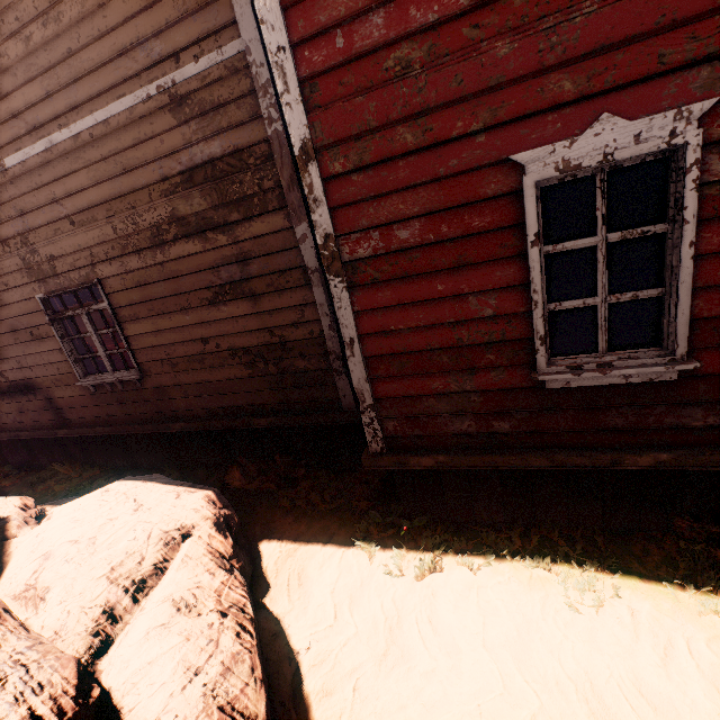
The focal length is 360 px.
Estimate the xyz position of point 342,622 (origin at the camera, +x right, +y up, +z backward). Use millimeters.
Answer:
(-154, -2316, -3174)

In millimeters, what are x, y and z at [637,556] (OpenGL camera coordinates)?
(2394, -1695, -3107)

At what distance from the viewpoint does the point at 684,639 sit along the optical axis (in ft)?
8.25

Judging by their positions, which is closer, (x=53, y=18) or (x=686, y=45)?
(x=686, y=45)

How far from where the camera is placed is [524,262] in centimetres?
262

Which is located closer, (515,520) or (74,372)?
(515,520)

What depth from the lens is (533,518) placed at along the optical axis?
355cm

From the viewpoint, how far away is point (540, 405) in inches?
117

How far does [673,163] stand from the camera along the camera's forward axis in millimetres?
2211

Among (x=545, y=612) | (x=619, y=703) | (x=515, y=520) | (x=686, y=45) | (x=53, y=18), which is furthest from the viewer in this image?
(x=53, y=18)

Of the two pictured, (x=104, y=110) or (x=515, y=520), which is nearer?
(x=515, y=520)

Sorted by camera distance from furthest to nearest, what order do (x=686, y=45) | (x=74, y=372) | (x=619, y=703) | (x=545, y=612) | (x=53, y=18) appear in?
(x=74, y=372), (x=53, y=18), (x=545, y=612), (x=619, y=703), (x=686, y=45)

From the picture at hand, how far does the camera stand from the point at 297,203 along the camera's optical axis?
384 cm

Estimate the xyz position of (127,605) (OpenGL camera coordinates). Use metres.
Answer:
(-1.81, -1.92, -2.81)

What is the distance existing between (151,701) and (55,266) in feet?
18.3

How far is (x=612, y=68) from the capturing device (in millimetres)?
2102

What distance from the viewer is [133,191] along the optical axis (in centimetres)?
439

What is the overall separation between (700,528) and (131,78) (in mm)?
7028

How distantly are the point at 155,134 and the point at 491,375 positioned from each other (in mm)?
4403

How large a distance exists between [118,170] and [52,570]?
14.0ft

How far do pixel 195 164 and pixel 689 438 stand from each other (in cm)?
532

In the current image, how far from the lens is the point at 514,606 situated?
297 cm

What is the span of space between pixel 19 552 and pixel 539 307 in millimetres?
5295
